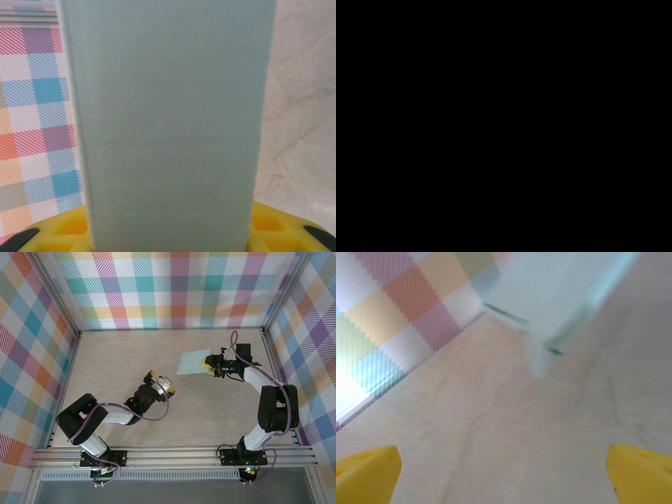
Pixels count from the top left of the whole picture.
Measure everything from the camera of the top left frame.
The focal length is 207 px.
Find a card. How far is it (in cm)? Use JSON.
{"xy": [168, 126], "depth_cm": 5.6}
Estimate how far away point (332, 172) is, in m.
0.17
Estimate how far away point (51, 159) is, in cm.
74.4
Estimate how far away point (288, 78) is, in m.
0.19
